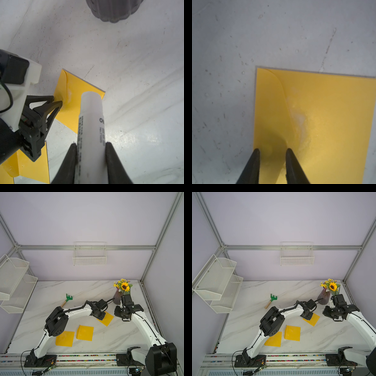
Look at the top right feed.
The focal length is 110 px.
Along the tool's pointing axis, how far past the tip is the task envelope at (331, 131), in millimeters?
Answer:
12
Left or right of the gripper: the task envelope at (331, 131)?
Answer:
right
